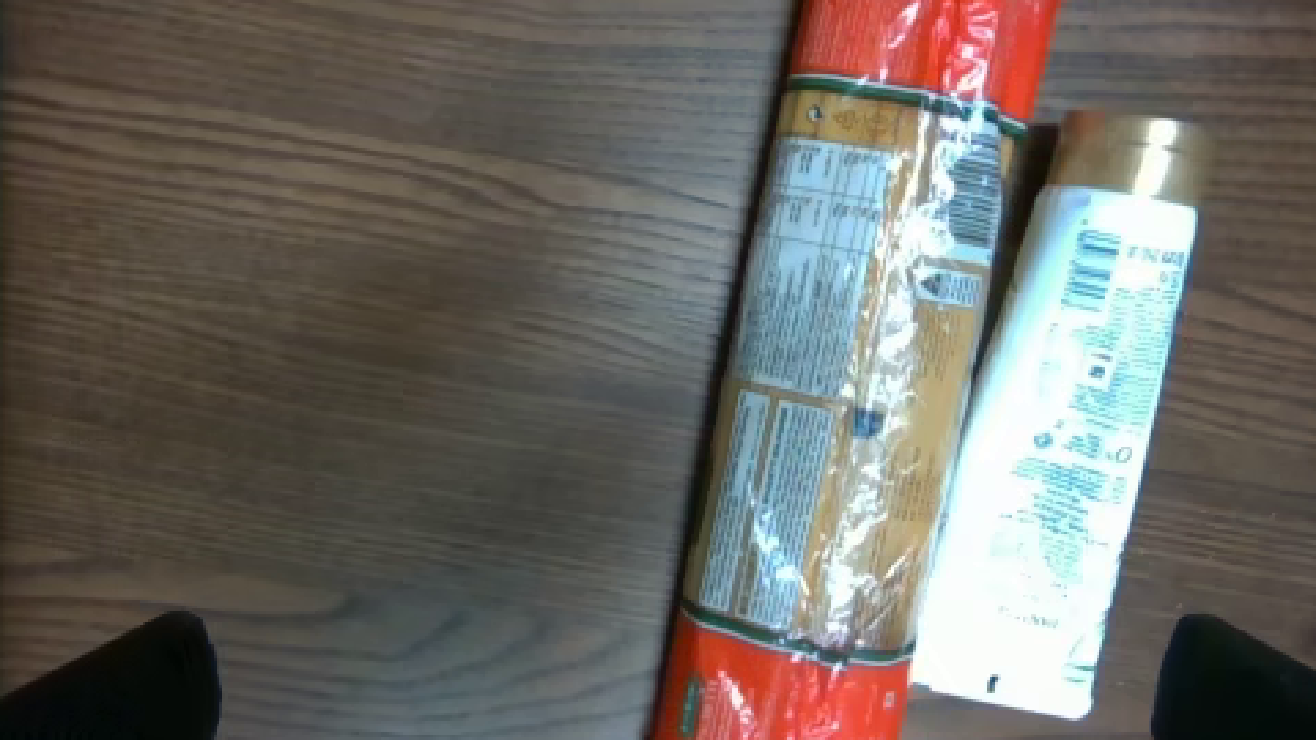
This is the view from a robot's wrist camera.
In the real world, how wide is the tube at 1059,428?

5.6 centimetres

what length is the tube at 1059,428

21.0 centimetres

